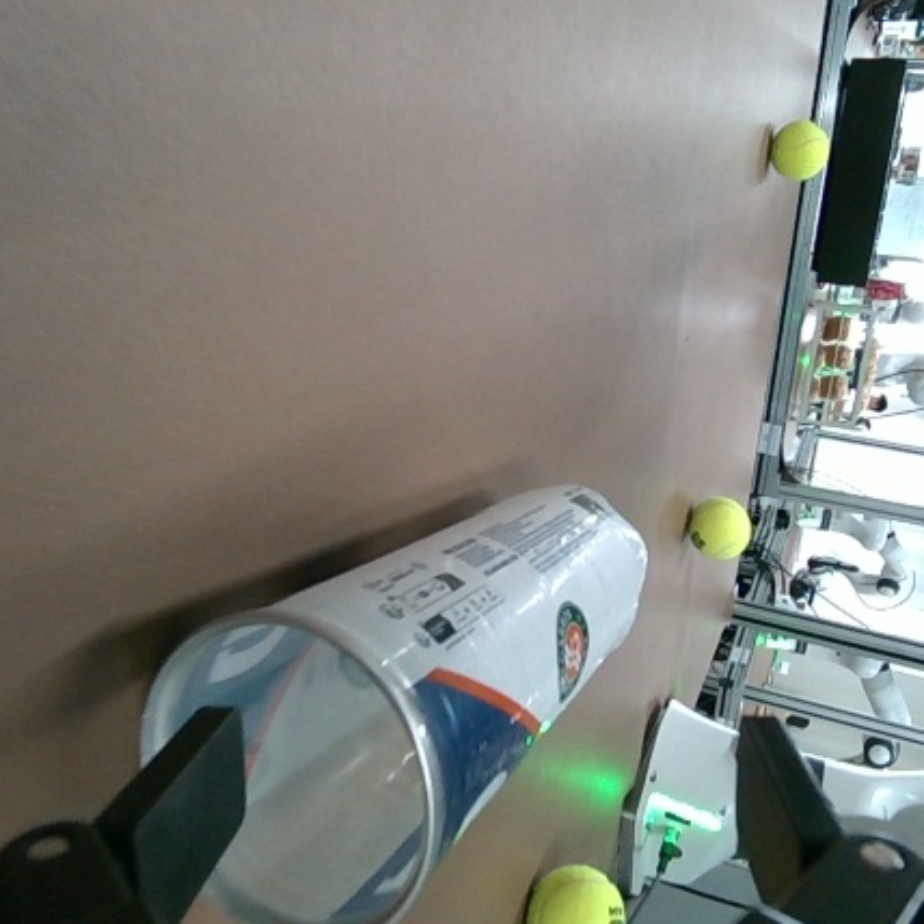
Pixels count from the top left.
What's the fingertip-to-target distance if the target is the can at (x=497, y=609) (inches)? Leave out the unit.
2.5
